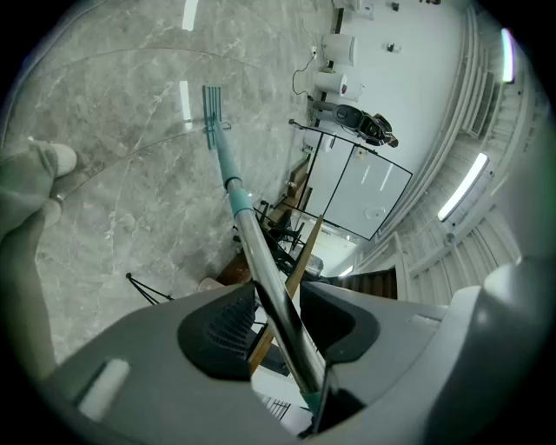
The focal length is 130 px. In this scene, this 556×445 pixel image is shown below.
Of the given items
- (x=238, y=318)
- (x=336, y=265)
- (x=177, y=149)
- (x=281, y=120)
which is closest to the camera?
(x=238, y=318)

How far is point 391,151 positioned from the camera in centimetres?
201.2

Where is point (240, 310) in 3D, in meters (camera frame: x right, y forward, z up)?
(-0.024, 0.071, -0.056)

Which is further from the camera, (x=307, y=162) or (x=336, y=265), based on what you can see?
(x=336, y=265)

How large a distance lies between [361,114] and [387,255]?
116.20 inches

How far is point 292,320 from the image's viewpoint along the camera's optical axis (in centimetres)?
7.8

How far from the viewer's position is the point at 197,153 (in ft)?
1.991

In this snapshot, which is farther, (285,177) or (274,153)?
(285,177)

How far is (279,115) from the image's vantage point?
1.126 m

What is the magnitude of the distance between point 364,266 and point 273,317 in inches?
167.47

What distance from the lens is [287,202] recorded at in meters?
2.475

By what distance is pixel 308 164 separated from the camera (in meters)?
3.080

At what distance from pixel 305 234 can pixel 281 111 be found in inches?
154.51

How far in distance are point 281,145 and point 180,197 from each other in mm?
1340

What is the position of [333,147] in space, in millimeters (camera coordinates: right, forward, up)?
(1247, 2599, 1677)

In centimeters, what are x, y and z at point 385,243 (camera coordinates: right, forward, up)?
(267.7, 271.0, -55.7)

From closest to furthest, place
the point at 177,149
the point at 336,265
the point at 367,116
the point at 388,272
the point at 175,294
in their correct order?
the point at 177,149, the point at 175,294, the point at 367,116, the point at 388,272, the point at 336,265

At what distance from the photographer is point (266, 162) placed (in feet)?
4.501

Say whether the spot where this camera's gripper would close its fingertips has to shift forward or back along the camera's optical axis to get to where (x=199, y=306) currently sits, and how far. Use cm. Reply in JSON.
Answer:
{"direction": "back", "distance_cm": 5.9}

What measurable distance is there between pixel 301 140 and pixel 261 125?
1.390 metres

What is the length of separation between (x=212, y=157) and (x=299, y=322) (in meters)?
0.896

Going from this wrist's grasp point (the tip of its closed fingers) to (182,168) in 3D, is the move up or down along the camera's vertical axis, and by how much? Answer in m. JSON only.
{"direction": "up", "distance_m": 0.332}

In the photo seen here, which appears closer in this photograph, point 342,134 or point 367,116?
point 367,116

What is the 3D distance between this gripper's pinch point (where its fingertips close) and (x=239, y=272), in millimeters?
1572

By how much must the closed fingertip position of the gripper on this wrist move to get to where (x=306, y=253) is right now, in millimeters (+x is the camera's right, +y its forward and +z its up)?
(131, 516, -104)

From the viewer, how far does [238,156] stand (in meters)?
0.929

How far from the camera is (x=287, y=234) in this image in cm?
125.7
